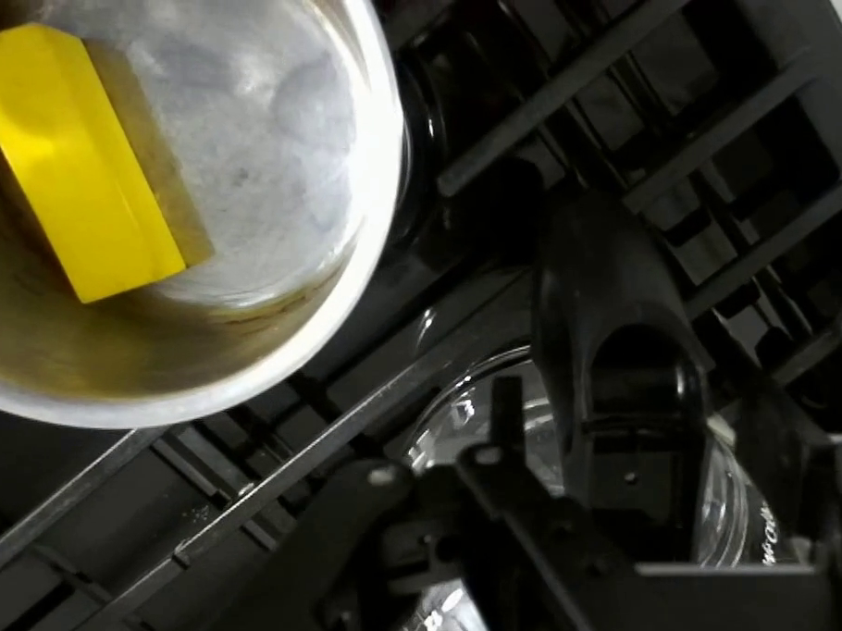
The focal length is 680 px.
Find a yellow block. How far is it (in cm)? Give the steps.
Pixel: (71, 167)
Edges: (18, 182), (124, 130)
Size in the image = √((124 - 18)² + (182 - 130)²) = 118 px
True size ≈ 3.7 cm
Distance = focal length × true size / size in the image = 680 × 3.7 / 118 = 21.3 cm
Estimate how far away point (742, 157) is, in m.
0.295
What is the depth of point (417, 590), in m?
0.120
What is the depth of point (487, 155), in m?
0.252
